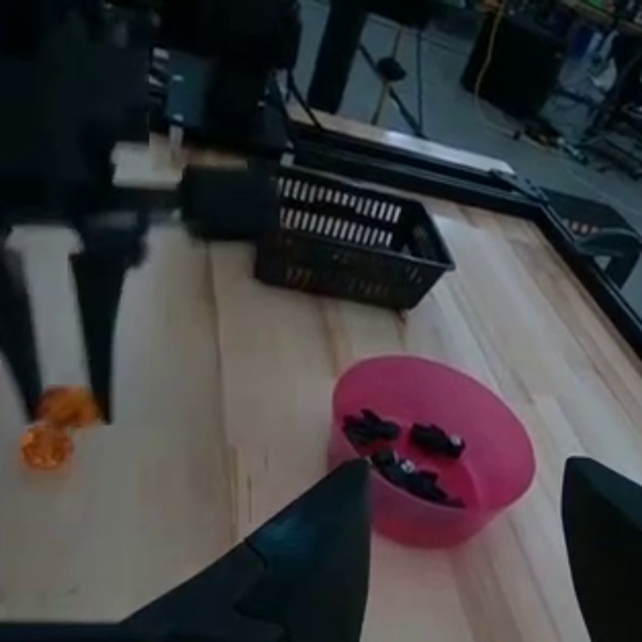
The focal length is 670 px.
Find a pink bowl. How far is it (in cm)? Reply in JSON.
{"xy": [405, 387], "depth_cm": 41.3}
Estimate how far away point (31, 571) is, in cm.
27.6
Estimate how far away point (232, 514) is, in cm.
33.3
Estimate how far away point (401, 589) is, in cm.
33.5
